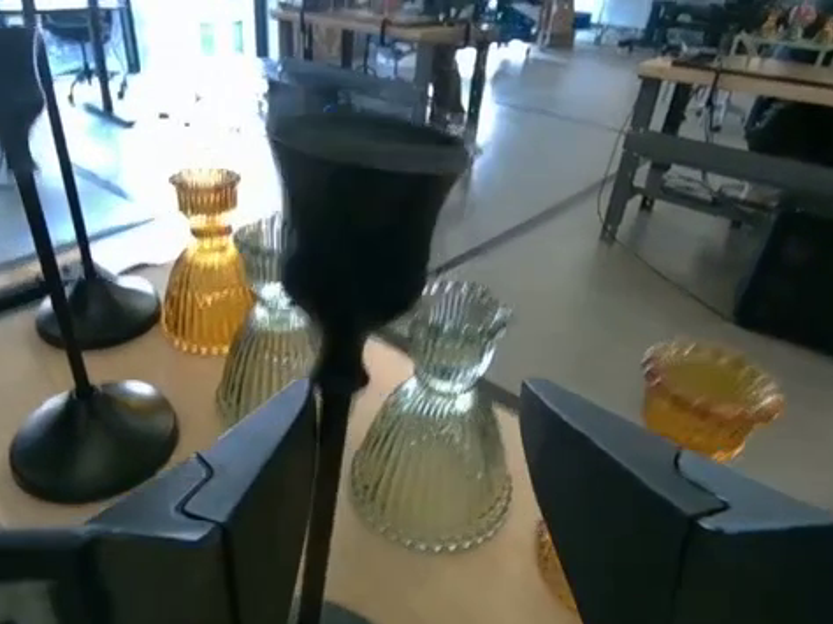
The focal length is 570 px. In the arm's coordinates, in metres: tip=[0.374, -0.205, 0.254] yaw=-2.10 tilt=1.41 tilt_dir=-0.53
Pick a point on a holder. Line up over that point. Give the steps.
Holder: pixel (352, 229)
Going straight down, the gripper lands: below the picture
Error right in the picture ≈ -0.015 m
Error up in the picture ≈ -0.003 m
Picture right, in the arm's axes = (cos(yaw), sin(yaw)) = (cos(-2.10), sin(-2.10)) = (-0.505, -0.863)
Picture up, in the arm's axes = (-sin(yaw), cos(yaw)) = (0.863, -0.505)
Move = error right * picture right + error up * picture up = -0.015 * (-0.505, -0.863) + (-0.003) * (0.863, -0.505) = (0.005, 0.014) m
Goal = tip + move = (0.374, -0.205) + (0.005, 0.014) = (0.379, -0.191) m
Length of the move = sqrt(0.005^2 + 0.014^2) = 0.015 m
Lined up before the move (within 0.02 m)? 0.015 < 0.02, so yes
